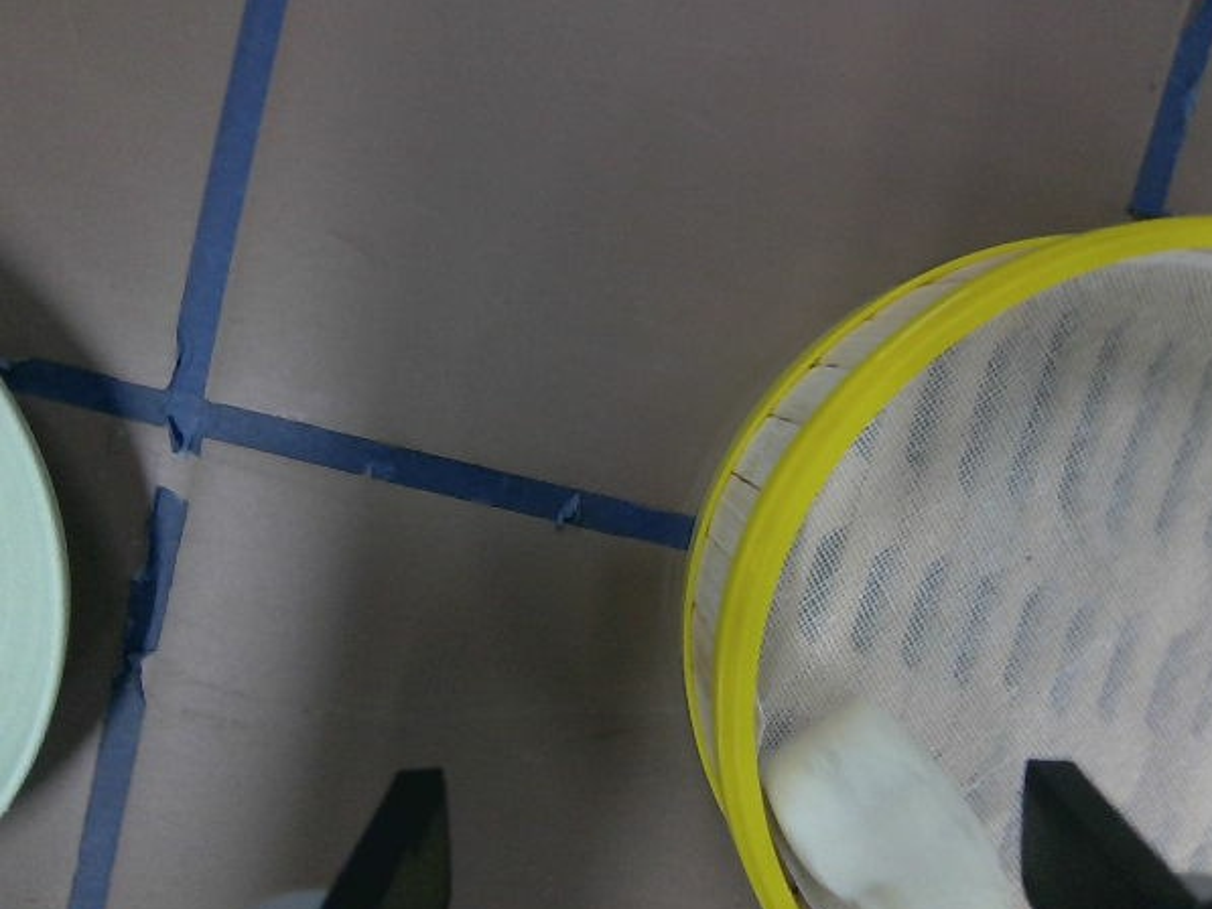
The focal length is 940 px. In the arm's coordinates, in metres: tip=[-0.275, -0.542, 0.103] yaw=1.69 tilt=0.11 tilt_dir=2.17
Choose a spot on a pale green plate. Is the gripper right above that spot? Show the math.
Pale green plate: at (33, 561)
Spot straight below the gripper: (665, 632)
Error right in the image ≈ -0.158 m
Error up in the image ≈ 0.029 m
Image right, in the arm's axes = (cos(yaw), sin(yaw)) = (cos(1.69), sin(1.69)) = (-0.119, 0.993)
Image up, in the arm's axes = (-sin(yaw), cos(yaw)) = (-0.993, -0.119)
Move = error right · image right + error up · image up = -0.158 · (-0.119, 0.993) + 0.029 · (-0.993, -0.119) = (-0.010, -0.160) m
New position = tip + move = (-0.275, -0.542) + (-0.010, -0.160) = (-0.285, -0.702) m
Length of the move = √((-0.010)² + (-0.160)²) = 0.160 m
Lined up (within 0.02 m)? 0.160 ≥ 0.02, so no
